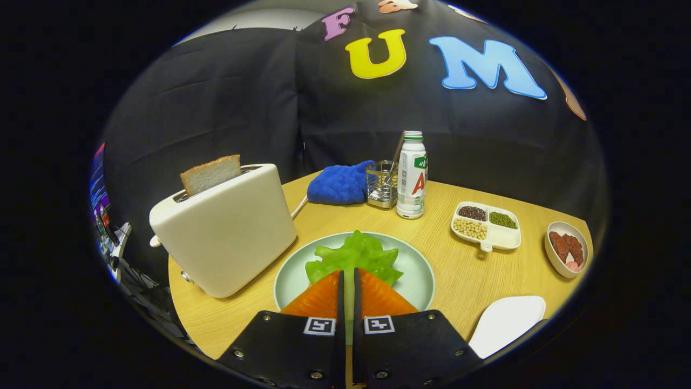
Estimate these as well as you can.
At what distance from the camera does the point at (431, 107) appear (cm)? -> 44 centimeters
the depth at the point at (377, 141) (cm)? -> 65 centimeters
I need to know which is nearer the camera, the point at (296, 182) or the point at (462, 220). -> the point at (462, 220)
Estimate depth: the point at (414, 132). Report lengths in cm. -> 31 centimeters
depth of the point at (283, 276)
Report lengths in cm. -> 19 centimeters
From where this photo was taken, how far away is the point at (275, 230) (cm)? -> 25 centimeters
